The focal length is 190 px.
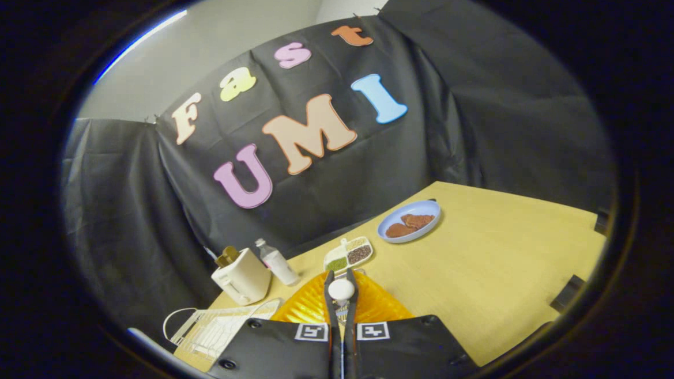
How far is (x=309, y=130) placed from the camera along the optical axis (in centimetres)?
80.5

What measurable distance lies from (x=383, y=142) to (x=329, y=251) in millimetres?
561

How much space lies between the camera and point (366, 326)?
0.064 metres

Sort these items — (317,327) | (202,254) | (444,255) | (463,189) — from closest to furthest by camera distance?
(317,327) < (444,255) < (463,189) < (202,254)

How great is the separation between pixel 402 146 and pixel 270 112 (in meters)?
0.636

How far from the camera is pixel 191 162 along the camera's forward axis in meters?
0.804

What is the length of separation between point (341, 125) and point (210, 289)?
3.707ft

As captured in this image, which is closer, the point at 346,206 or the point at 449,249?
the point at 449,249

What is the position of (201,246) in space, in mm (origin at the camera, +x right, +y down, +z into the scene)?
(-741, 343, 785)

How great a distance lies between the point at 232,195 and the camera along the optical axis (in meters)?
0.850

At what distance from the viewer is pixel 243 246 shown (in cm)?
86.8

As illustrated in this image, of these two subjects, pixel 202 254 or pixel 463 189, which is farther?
pixel 202 254

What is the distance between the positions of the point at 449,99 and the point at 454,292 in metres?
0.903

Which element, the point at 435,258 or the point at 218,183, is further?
the point at 218,183

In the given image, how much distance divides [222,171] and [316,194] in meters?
0.509

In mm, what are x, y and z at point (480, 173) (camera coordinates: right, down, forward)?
(721, -103, 751)

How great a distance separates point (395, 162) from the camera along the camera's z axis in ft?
2.580

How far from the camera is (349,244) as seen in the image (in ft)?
1.923

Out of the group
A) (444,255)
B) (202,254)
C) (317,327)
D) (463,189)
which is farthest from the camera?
(202,254)

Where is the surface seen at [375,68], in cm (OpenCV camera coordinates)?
(17.9, -67.9, 72.4)

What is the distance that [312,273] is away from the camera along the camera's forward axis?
538 millimetres

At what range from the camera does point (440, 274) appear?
0.959 ft

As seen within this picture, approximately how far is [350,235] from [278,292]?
0.353 meters
